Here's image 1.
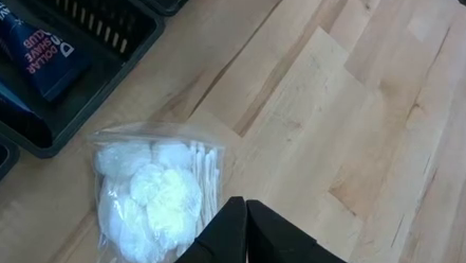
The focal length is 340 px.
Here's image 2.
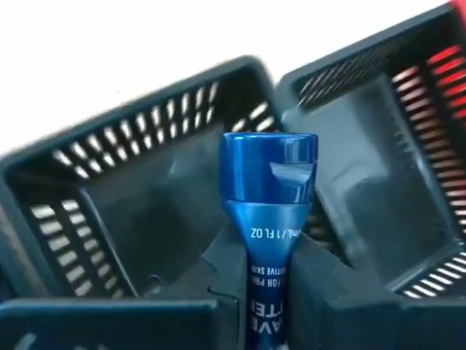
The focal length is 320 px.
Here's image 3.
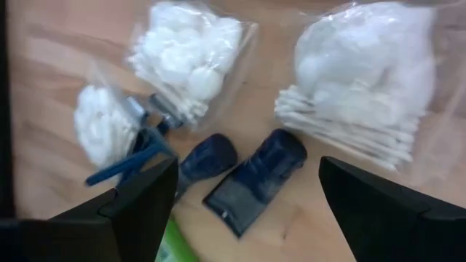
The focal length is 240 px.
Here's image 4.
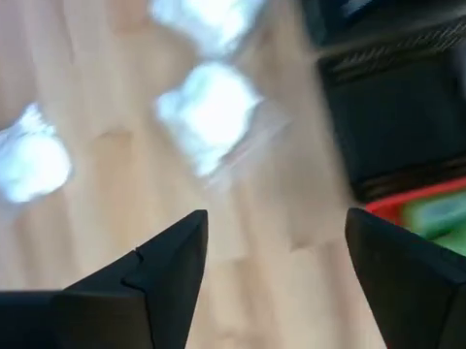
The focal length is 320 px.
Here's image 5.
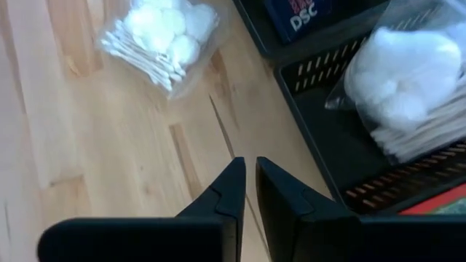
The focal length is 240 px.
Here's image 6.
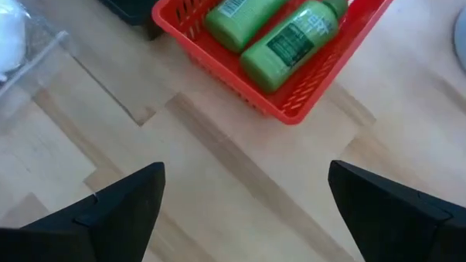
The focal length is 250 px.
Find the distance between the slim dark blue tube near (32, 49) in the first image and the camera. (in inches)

8.2 in

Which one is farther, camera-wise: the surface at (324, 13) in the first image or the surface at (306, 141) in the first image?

the surface at (324, 13) in the first image

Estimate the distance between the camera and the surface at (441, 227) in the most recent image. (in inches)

2.3 in

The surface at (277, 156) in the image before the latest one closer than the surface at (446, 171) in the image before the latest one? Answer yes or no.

no

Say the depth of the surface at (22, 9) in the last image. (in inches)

7.0 in

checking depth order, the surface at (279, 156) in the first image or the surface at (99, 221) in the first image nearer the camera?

the surface at (99, 221) in the first image

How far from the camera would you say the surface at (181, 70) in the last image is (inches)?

8.2 in

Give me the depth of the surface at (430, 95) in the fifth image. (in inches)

5.4 in

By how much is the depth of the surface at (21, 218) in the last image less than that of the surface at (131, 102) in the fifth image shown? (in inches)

1.9 in

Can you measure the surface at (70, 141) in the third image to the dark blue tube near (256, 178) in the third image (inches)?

10.3 in

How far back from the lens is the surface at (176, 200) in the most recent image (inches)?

7.4 in

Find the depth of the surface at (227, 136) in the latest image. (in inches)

7.9 in

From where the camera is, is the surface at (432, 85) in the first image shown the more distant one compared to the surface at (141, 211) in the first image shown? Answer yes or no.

yes

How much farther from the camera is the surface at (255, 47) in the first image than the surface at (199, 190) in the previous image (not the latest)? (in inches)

4.4 in

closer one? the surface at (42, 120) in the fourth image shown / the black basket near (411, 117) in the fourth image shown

the black basket near (411, 117) in the fourth image shown

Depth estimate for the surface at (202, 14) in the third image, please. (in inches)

6.5 in

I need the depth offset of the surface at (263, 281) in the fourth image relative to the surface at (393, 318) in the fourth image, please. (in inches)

8.7 in

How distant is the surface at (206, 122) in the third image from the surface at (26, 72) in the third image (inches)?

11.6 in

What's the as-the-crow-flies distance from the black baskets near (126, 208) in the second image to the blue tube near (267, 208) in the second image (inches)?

4.2 in

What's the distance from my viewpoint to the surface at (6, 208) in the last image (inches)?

6.9 in

